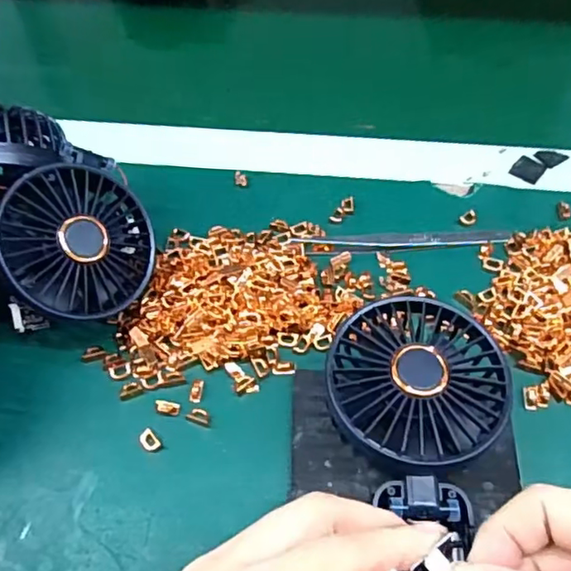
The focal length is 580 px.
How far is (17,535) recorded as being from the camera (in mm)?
291

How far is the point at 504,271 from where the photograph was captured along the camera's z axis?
1.206ft

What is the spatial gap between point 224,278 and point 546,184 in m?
0.24

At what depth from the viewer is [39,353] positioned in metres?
0.34

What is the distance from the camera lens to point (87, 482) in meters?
0.30

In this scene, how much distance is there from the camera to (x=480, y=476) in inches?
11.59

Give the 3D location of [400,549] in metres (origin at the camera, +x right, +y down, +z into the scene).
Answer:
(0.040, 0.091, 0.200)

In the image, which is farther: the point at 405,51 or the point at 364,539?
the point at 405,51

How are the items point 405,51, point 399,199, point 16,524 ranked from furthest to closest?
point 405,51
point 399,199
point 16,524

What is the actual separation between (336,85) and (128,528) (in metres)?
1.12

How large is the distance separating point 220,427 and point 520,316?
0.19 meters

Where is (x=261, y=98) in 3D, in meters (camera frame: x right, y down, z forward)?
(-0.053, -0.407, 1.262)

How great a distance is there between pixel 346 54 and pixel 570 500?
3.788 feet

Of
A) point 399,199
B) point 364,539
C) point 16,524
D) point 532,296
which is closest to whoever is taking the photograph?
point 364,539

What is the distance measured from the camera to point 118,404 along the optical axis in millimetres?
323

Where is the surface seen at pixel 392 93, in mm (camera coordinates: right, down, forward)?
(227, -408, 1227)

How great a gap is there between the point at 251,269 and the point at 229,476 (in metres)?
0.12

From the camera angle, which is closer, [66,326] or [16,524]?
[16,524]

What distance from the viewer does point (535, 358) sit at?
0.33m

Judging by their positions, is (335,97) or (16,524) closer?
(16,524)

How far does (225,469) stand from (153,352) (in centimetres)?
8.0

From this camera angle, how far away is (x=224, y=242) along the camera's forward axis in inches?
14.98

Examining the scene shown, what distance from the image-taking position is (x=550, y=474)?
0.30m
